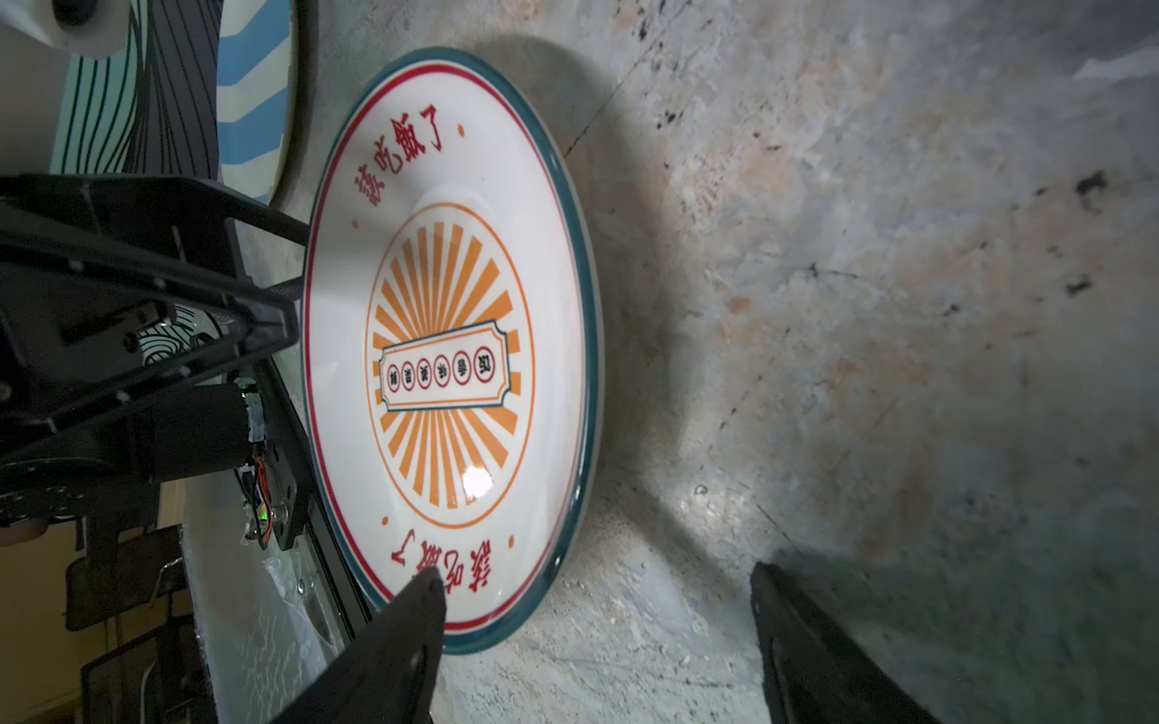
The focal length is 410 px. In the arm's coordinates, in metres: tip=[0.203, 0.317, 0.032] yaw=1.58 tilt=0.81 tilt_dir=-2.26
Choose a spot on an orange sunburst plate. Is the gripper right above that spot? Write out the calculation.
Orange sunburst plate: at (452, 351)
Going straight down, the gripper lands at: (649, 548)
Offset right in the image ~ -0.083 m
Offset up in the image ~ 0.054 m
Image right, in the arm's axes = (cos(yaw), sin(yaw)) = (cos(1.58), sin(1.58)) = (-0.009, 1.000)
Image up, in the arm's axes = (-sin(yaw), cos(yaw)) = (-1.000, -0.009)
Move = offset right * image right + offset up * image up = -0.083 * (-0.009, 1.000) + 0.054 * (-1.000, -0.009) = (-0.053, -0.083) m
Target = tip + move = (0.203, 0.317) + (-0.053, -0.083) = (0.150, 0.234) m
Distance to move = sqrt((-0.053)**2 + (-0.083)**2) = 0.098 m
Lined up (within 0.02 m)? 0.098 >= 0.02, so no
